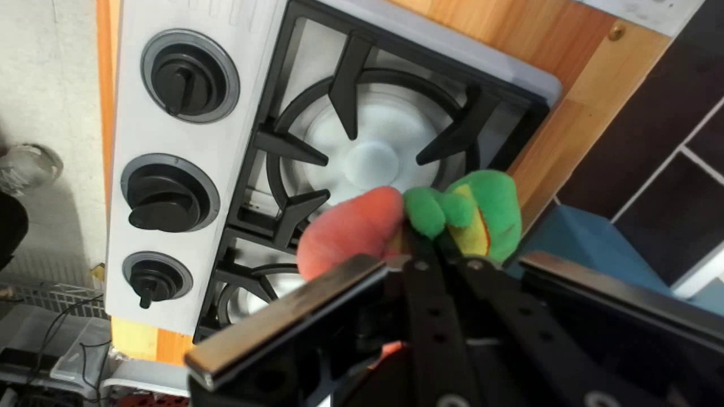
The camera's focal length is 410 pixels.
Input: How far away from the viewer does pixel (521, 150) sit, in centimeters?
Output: 22.5 centimeters.
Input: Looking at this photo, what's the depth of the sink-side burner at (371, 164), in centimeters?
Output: It's about 22.2 centimeters away.
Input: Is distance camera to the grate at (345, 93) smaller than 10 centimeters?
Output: no
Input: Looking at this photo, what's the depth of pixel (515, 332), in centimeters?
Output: Roughly 8.9 centimeters from the viewpoint.
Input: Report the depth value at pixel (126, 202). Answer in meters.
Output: 0.257 meters, roughly.
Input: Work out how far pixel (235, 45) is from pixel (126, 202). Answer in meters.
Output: ~0.127 meters
